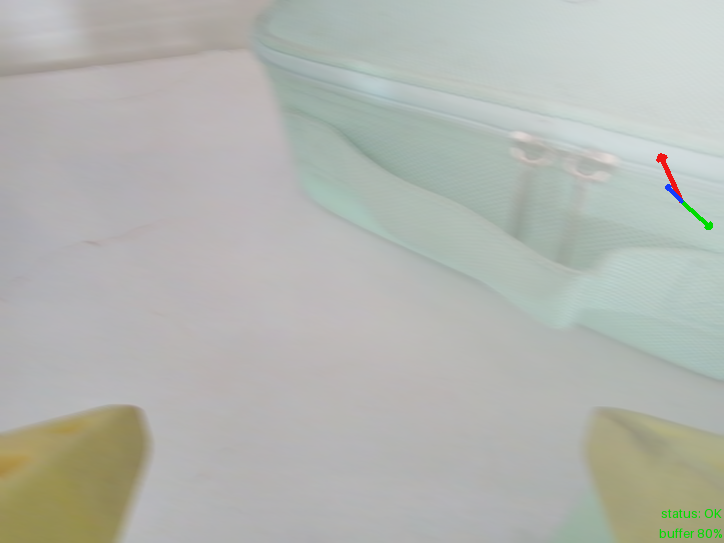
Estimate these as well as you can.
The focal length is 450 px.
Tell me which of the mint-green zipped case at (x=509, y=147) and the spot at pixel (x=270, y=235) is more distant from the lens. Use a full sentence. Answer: Of the mint-green zipped case at (x=509, y=147) and the spot at pixel (x=270, y=235), the camera is farther from the spot at pixel (x=270, y=235).
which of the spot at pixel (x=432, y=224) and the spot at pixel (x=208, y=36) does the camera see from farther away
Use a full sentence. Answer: In terms of distance to the camera, between the spot at pixel (x=432, y=224) and the spot at pixel (x=208, y=36) the larger belongs to the spot at pixel (x=208, y=36).
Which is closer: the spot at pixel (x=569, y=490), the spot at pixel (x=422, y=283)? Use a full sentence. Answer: Looking at the spot at pixel (x=569, y=490) and the spot at pixel (x=422, y=283), what sits nearer the lens is the spot at pixel (x=569, y=490).
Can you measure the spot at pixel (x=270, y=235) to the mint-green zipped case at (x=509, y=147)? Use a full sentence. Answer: Measured point to point, the spot at pixel (x=270, y=235) and the mint-green zipped case at (x=509, y=147) are 0.139 m apart.
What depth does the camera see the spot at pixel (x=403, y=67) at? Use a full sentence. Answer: The distance from the camera to the spot at pixel (x=403, y=67) is 0.143 m.
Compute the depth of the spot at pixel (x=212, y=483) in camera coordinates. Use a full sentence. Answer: Looking through the camera, the spot at pixel (x=212, y=483) is about 0.158 m away.
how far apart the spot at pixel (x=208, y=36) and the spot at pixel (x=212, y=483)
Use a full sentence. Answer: The Euclidean distance from the spot at pixel (x=208, y=36) to the spot at pixel (x=212, y=483) measures 0.408 m.
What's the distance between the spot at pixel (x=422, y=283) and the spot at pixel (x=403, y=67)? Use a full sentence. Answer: A straight line from the spot at pixel (x=422, y=283) to the spot at pixel (x=403, y=67) would be 0.092 m long.
